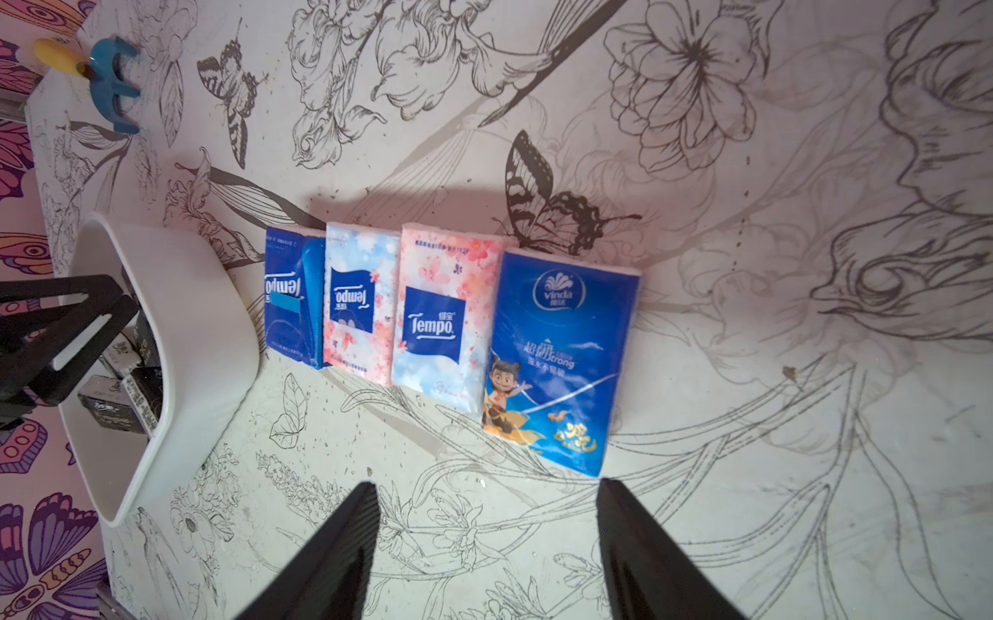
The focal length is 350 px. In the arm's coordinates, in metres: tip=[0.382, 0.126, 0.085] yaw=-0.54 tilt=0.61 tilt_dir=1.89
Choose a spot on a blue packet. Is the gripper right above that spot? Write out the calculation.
Blue packet: pixel (567, 302)
Going straight down, the gripper lands at: (548, 432)
Gap right in the image: about 0.007 m
Gap up in the image: about 0.049 m
Image right, in the arm's axes = (cos(yaw), sin(yaw)) = (cos(-0.54), sin(-0.54)) = (0.858, -0.514)
Image up, in the arm's axes = (-sin(yaw), cos(yaw)) = (0.514, 0.858)
Move = gap right * image right + gap up * image up = 0.007 * (0.858, -0.514) + 0.049 * (0.514, 0.858) = (0.031, 0.038) m
New position = tip + move = (0.382, 0.126) + (0.031, 0.038) = (0.413, 0.164) m
Distance to move = sqrt(0.031^2 + 0.038^2) = 0.049 m
Lined up (within 0.02 m)? 0.049 >= 0.02, so no
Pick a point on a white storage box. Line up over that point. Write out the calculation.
White storage box: pixel (187, 295)
Going straight down, the gripper lands at: (548, 432)
Gap right in the image: about -0.254 m
Gap up in the image: about 0.042 m
Image right, in the arm's axes = (cos(yaw), sin(yaw)) = (cos(-0.54), sin(-0.54)) = (0.858, -0.514)
Image up, in the arm's axes = (-sin(yaw), cos(yaw)) = (0.514, 0.858)
Move = gap right * image right + gap up * image up = -0.254 * (0.858, -0.514) + 0.042 * (0.514, 0.858) = (-0.196, 0.167) m
New position = tip + move = (0.382, 0.126) + (-0.196, 0.167) = (0.186, 0.293) m
Distance to move = sqrt((-0.196)^2 + 0.167^2) = 0.257 m
Lined up before moving (within 0.02 m)? 0.257 >= 0.02, so no
